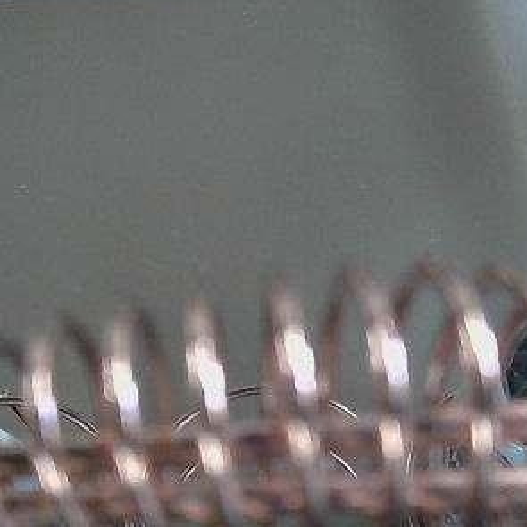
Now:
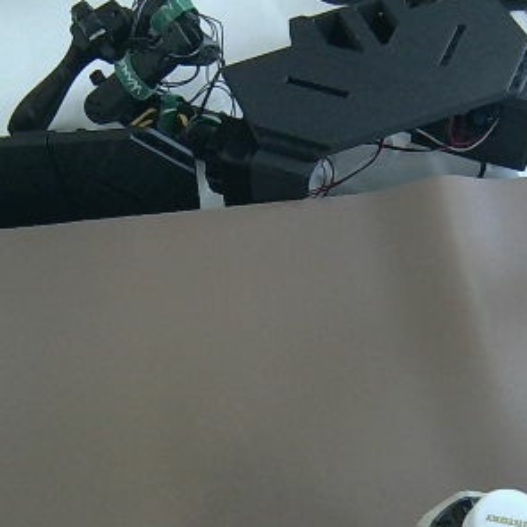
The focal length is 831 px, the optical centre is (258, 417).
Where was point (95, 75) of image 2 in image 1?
out of view
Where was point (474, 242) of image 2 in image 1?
[514, 27]
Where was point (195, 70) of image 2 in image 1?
out of view
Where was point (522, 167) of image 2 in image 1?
out of view
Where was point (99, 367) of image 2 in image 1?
[5, 191]
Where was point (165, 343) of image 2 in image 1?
[97, 160]
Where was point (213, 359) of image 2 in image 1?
[163, 181]
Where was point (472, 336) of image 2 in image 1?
[515, 149]
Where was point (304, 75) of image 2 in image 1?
out of view
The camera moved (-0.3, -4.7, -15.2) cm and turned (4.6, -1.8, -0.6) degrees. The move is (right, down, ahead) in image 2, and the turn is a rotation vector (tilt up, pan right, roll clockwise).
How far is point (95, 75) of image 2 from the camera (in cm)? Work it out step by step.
In image 1: out of view, so can't triangulate
Depth ≈ 76.4 cm
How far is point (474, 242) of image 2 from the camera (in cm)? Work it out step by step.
In image 1: (514, 27)
Lens distortion: small
Corrected for the turn = (514, 27) rotated by (-4.6, 1.8, 0.6) degrees = (537, 105)
Shift in y = 105 - 242 = -137 px
Pixels from centre = 105 - 417 = -312 px
Depth = (focal length * move down - pixels from centre * move ahead) / shift = (831 * (-4.7) - (-312) * (-15.2)) / (-137) = (-3905.7 - 4742.4) / (-137) = -8648.1 / (-137) = 63.1 cm
